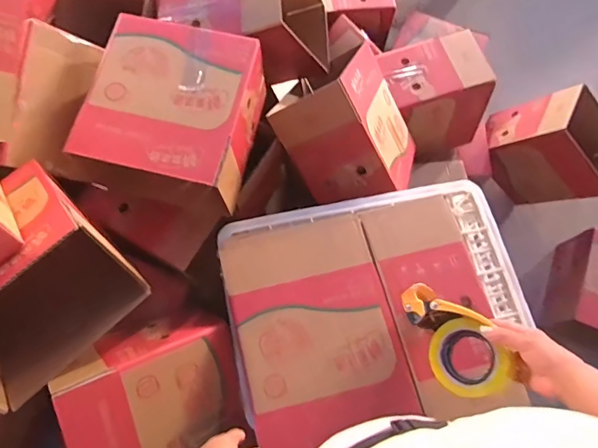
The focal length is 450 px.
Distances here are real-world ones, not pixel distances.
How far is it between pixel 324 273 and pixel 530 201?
38.30 inches

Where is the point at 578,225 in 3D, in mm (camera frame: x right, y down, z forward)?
(835, 4, 1386)

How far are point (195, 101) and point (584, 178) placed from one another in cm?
111.0

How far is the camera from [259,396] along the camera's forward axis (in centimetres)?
68.7

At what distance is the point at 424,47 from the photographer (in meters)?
1.136

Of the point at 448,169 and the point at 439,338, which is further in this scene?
the point at 448,169

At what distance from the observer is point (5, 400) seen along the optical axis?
2.041ft

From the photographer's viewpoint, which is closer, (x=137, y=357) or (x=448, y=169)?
(x=137, y=357)

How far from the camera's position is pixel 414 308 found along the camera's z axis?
2.269 ft

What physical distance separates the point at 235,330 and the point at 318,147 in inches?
15.53

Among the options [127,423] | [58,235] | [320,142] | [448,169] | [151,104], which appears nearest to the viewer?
[58,235]

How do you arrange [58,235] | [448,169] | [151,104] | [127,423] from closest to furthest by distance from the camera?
[58,235] < [127,423] < [151,104] < [448,169]

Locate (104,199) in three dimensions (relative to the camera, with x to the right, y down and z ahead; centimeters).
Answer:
(-39.5, -5.1, 88.5)

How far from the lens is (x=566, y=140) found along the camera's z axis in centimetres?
120.3

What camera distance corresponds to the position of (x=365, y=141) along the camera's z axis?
0.861 meters

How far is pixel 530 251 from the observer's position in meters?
1.503

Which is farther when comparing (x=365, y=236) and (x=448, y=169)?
(x=448, y=169)

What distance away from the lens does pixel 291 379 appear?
0.705m

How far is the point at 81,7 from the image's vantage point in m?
1.033

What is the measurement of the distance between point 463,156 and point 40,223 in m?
1.144

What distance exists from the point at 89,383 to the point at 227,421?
0.763ft

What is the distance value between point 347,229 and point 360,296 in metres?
0.123

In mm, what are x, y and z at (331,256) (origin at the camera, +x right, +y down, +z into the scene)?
(58, 59, 800)
